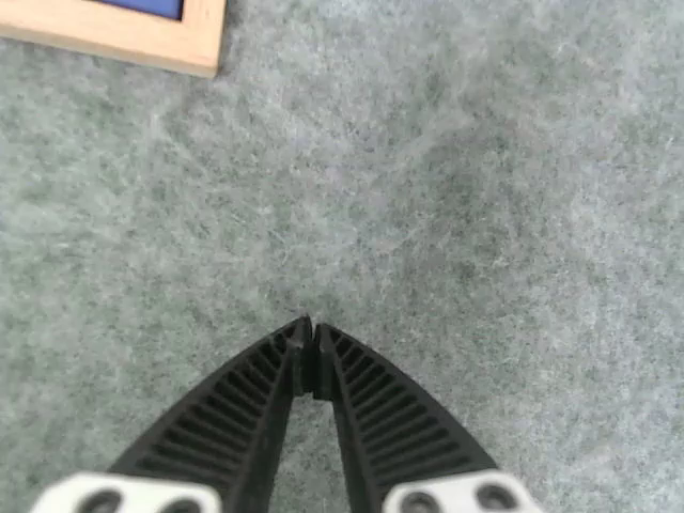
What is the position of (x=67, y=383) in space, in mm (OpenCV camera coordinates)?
(-64, 31, 117)

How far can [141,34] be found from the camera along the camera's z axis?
118 mm

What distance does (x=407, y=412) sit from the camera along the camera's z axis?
92mm

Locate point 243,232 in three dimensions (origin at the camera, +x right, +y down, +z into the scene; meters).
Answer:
(-0.025, -0.005, 0.129)

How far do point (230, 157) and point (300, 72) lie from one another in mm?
32

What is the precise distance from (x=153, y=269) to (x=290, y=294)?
36mm

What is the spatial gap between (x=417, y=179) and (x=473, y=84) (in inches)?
1.38

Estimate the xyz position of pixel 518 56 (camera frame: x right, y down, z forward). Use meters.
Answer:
(0.057, -0.061, 0.152)

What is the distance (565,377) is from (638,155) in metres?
0.078

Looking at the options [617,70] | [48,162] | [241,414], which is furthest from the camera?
[617,70]

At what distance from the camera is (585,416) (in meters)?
0.156

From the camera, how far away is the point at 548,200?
154 mm

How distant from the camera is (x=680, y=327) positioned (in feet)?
0.544

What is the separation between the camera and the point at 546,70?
154mm

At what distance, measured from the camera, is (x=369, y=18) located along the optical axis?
0.460 ft

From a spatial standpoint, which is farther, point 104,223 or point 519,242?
point 519,242

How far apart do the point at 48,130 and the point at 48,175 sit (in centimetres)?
1.1

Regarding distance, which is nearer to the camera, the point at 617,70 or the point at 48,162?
the point at 48,162

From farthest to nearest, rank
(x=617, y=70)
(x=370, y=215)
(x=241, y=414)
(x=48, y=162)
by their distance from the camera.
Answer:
1. (x=617, y=70)
2. (x=370, y=215)
3. (x=48, y=162)
4. (x=241, y=414)

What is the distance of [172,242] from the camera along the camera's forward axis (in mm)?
124

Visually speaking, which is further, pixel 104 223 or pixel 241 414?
pixel 104 223

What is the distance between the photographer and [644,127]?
0.163m
